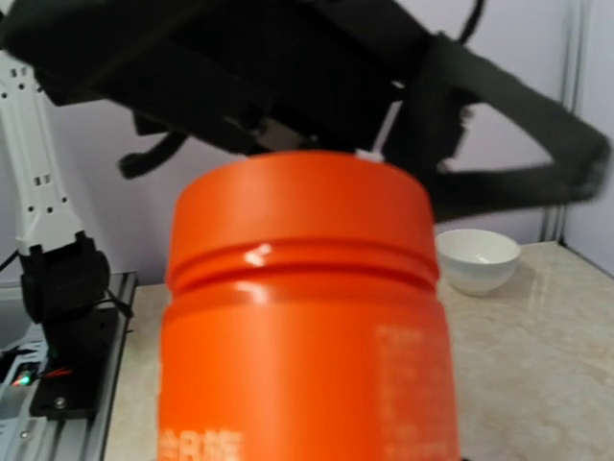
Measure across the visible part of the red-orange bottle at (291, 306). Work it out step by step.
True size ≈ 4.5 cm
Opposite edges: (170, 306), (440, 306)
Apparent size = 440 − 170 = 270 px
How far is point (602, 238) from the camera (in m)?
0.748
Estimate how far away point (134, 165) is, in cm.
18.1
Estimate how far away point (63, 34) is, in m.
0.079
